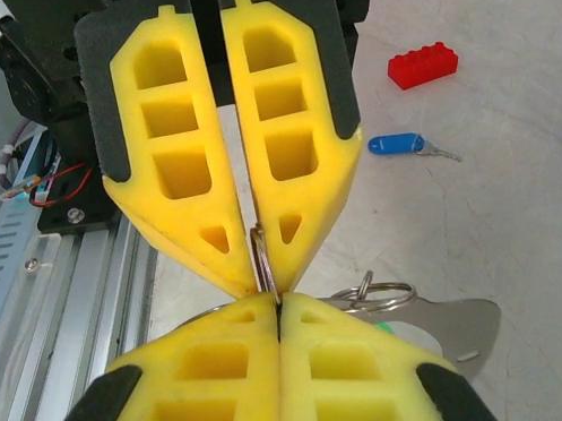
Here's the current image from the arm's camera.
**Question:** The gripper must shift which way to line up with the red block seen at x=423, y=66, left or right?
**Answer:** Right

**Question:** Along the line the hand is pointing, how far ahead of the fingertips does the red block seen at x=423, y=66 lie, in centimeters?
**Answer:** Roughly 37.2 cm

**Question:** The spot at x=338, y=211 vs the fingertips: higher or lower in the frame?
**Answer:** Higher

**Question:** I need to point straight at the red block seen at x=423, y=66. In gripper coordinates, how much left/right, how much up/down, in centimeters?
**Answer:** Right 14.9 cm, down 4.8 cm

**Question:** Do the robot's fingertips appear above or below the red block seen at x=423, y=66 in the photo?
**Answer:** Below

